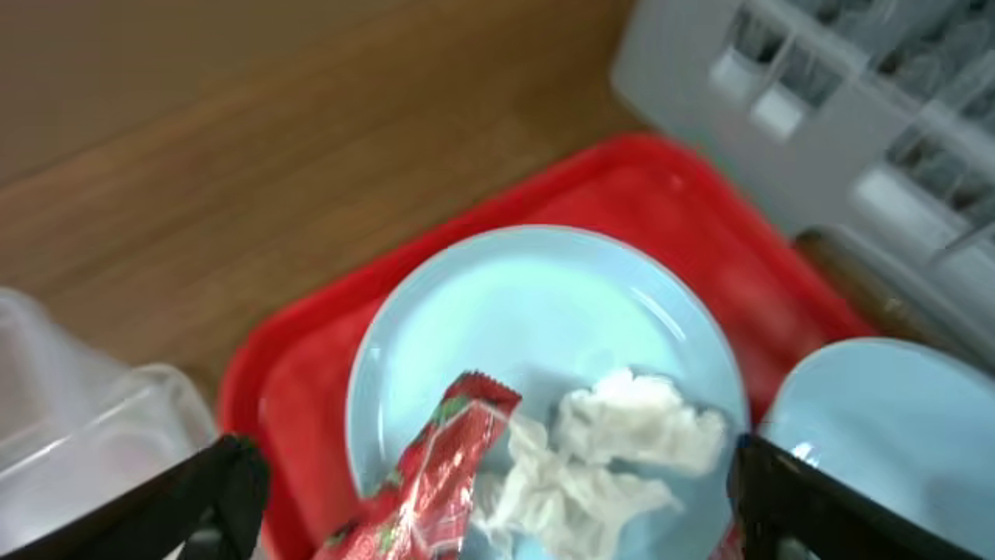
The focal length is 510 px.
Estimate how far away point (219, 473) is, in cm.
8.0
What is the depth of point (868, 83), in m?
0.214
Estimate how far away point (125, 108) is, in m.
0.318
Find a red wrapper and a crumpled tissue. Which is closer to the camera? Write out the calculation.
Red wrapper: pixel (420, 475), depth ≈ 19.4 cm
Crumpled tissue: pixel (614, 444), depth ≈ 24.0 cm
Compare the depths: 19.4 < 24.0
Closer to the camera: red wrapper
